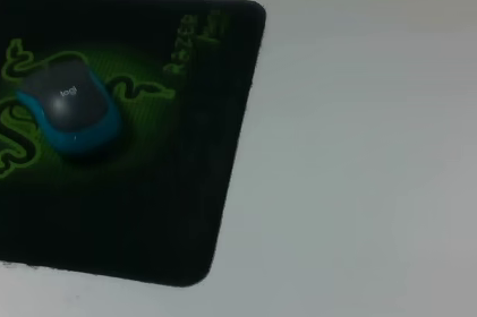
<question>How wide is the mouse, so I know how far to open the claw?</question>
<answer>2.1 in.</answer>
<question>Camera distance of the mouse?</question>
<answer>18.3 in.</answer>
